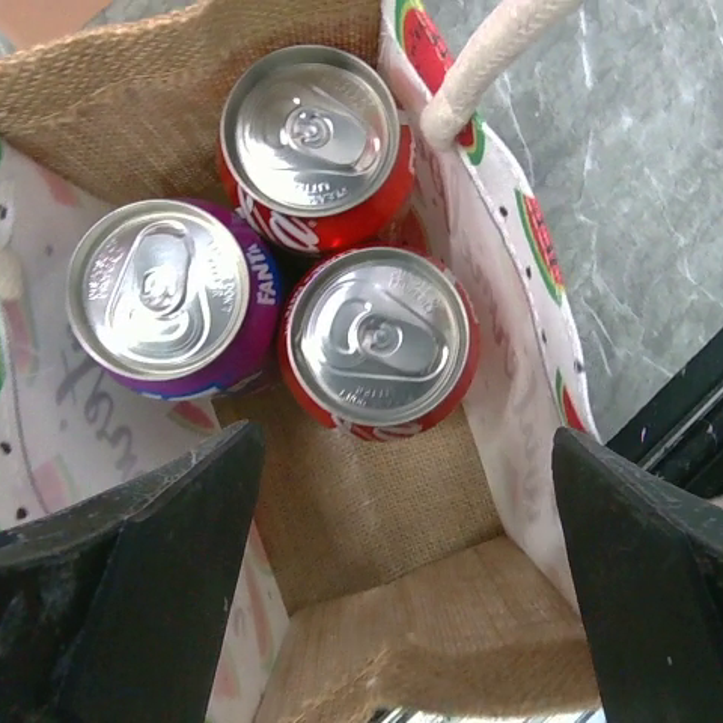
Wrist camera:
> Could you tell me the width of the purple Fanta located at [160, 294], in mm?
62
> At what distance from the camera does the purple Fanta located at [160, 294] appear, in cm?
17.3
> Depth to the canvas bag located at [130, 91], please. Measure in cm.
16.5
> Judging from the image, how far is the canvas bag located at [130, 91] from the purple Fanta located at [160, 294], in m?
0.057
